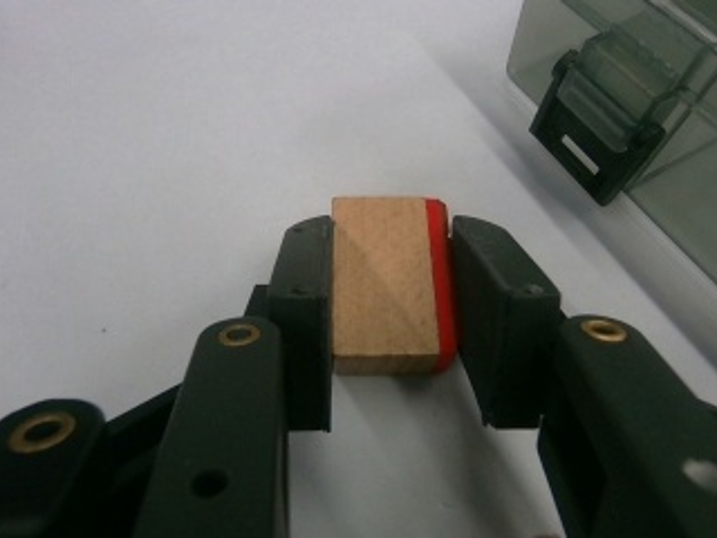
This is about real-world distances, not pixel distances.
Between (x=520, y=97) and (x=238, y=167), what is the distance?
8.0 centimetres

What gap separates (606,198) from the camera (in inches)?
4.33

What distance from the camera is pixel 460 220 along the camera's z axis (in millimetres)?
91

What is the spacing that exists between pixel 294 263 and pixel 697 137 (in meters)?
0.078

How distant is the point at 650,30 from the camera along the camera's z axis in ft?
0.291

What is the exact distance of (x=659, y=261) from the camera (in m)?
0.112

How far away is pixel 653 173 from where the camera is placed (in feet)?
0.342

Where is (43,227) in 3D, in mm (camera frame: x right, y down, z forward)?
(-78, -10, 120)

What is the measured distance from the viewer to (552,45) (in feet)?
0.369

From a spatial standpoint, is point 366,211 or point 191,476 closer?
point 191,476

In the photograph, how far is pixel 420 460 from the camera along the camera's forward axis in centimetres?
9.5

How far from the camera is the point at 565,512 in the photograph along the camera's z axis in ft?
0.225

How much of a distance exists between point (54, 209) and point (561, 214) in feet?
0.413

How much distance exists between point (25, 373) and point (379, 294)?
79 mm

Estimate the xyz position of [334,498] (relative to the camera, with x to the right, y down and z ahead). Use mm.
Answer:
(-4, 44, 92)

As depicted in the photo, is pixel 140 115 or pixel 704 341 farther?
pixel 140 115

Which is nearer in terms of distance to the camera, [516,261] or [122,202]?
[516,261]

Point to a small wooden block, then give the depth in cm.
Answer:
(382, 285), 8.6 cm
